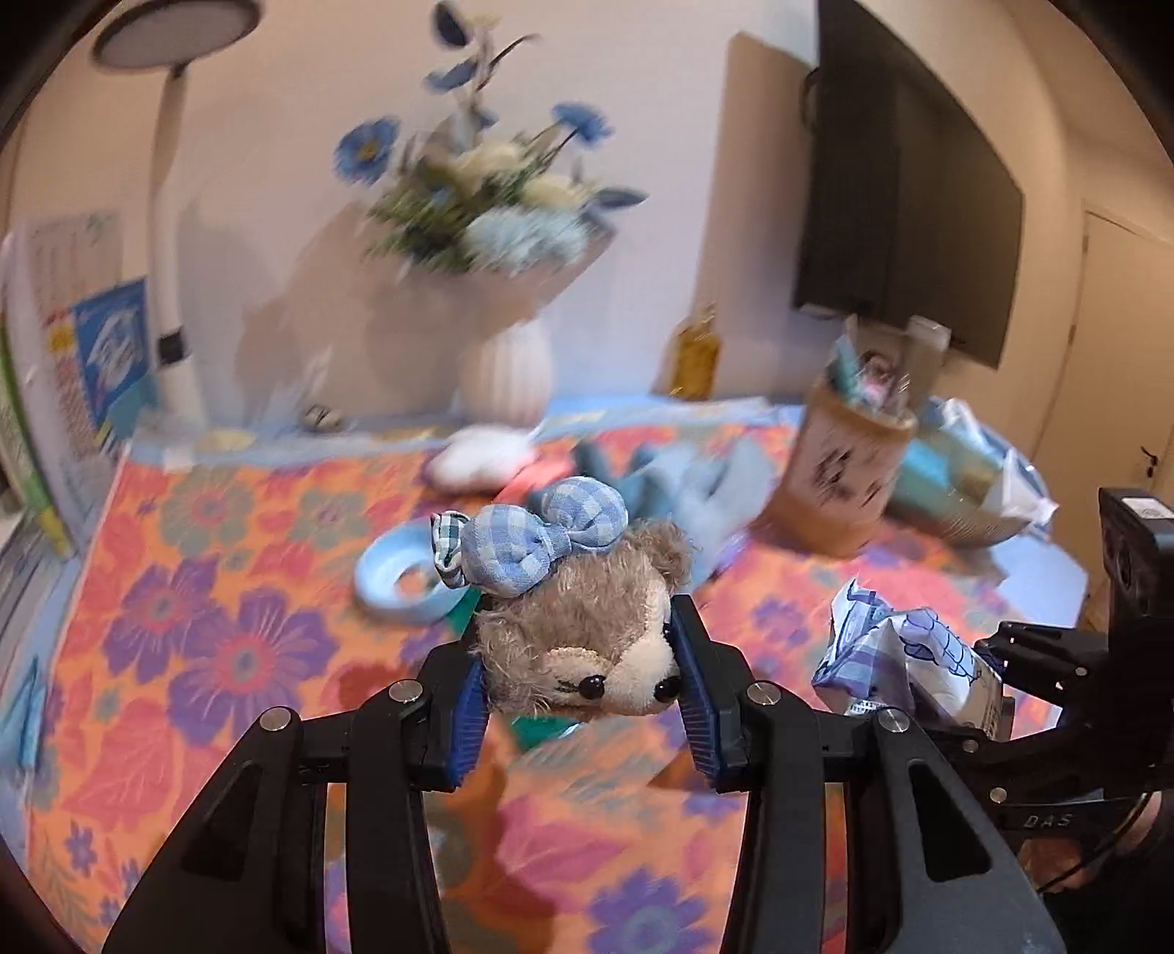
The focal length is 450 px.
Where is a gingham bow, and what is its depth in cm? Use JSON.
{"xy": [503, 551], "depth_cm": 9.8}
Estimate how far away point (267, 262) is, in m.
0.336
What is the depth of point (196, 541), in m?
0.246
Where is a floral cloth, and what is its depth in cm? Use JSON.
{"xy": [213, 610], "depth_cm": 20.5}
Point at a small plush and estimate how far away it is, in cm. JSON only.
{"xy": [483, 459], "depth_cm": 32.6}
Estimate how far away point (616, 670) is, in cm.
8.8
